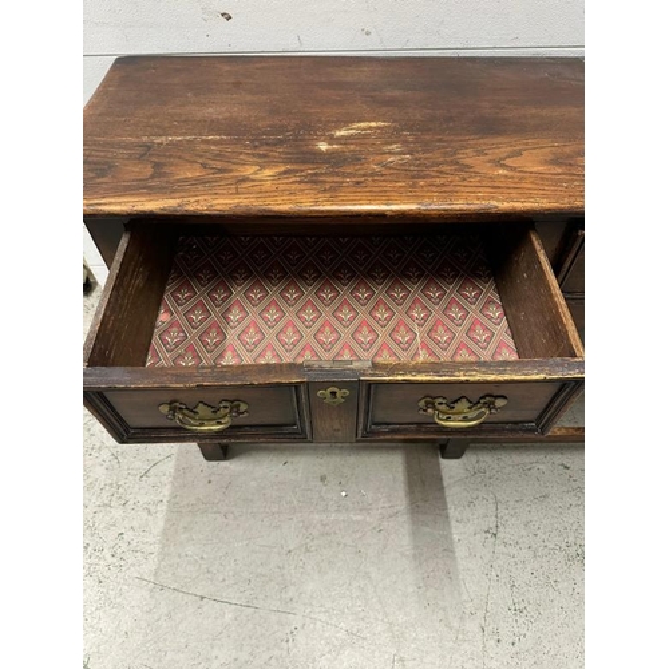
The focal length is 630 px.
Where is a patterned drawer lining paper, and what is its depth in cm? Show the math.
Location: (328, 303)
Opposite edges: (162, 303), (499, 300)
Size in the image = sqrt((499 - 162)^2 + (303 - 300)^2) = 337 px
Actual size: about 50.0 cm
Depth = focal length * actual size / size in the image = 630 * 50.0 / 337 = 93.5 cm
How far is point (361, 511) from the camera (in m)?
1.04
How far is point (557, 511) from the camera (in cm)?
104.9
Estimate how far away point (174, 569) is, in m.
0.99
